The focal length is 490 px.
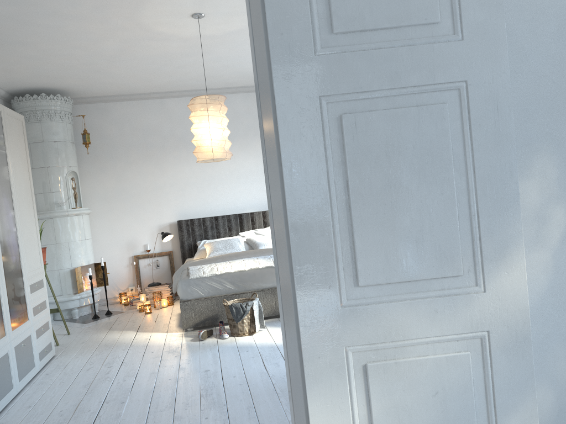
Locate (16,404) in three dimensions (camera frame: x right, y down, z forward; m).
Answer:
(-1.82, 1.26, 3.35)

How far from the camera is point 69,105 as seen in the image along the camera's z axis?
6.14 meters

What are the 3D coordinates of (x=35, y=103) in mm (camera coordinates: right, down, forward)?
(-2941, -1399, 5828)

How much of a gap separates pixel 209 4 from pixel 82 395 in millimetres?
3107

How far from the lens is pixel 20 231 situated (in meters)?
3.96

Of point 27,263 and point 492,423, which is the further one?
point 27,263

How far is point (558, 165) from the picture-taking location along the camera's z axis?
5.29ft

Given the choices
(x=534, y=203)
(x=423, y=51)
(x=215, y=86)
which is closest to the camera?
(x=423, y=51)

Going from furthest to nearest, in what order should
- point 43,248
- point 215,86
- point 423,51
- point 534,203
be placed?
point 215,86 → point 43,248 → point 534,203 → point 423,51

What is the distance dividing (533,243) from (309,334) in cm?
81

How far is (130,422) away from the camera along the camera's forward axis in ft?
9.43

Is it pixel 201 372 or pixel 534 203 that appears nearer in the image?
pixel 534 203

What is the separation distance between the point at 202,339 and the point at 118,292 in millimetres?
2819

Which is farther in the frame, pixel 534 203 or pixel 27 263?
pixel 27 263

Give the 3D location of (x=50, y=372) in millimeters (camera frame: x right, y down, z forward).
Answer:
(-1886, 1231, 3967)

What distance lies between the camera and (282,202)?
1464 millimetres

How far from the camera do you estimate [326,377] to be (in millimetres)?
1412

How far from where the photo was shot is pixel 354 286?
1.41 meters

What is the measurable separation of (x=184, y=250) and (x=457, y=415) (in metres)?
5.64

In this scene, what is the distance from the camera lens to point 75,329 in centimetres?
542

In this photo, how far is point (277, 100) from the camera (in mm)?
1372

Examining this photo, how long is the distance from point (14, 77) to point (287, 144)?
5.08 meters

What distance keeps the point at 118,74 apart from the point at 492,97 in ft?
16.7
